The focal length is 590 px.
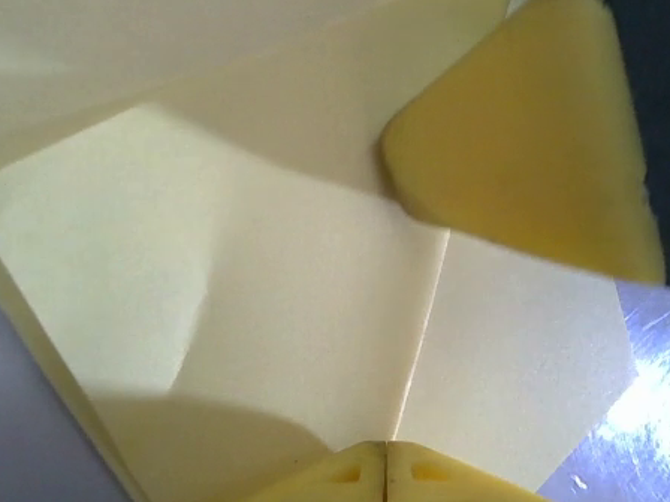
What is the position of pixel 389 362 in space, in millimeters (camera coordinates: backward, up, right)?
(-95, -18, 9)

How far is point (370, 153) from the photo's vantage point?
90 millimetres

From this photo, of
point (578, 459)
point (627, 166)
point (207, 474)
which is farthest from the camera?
point (578, 459)

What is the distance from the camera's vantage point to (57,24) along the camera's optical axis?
0.067 meters

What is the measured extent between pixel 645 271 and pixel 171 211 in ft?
0.184

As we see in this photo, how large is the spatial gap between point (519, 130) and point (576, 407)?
0.261 feet

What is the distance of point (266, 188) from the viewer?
82mm

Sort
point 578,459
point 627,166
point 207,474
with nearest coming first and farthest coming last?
point 627,166 < point 207,474 < point 578,459

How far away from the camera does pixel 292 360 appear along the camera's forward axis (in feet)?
0.281

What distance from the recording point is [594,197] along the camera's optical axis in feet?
0.202

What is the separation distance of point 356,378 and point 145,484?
33 mm

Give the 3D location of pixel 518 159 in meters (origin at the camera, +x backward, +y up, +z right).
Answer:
(-0.067, 0.011, 0.021)

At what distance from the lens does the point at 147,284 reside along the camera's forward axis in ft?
0.244

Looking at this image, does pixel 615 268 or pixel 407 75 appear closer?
pixel 615 268

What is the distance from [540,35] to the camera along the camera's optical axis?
0.060 metres

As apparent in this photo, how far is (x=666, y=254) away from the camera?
0.060 meters

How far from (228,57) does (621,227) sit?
0.172ft

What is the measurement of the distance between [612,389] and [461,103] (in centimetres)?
8.9

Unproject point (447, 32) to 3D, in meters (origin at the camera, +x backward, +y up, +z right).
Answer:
(-0.096, 0.036, 0.019)

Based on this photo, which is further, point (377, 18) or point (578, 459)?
point (578, 459)

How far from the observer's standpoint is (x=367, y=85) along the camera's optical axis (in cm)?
8.8

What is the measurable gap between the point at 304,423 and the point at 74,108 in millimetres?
52
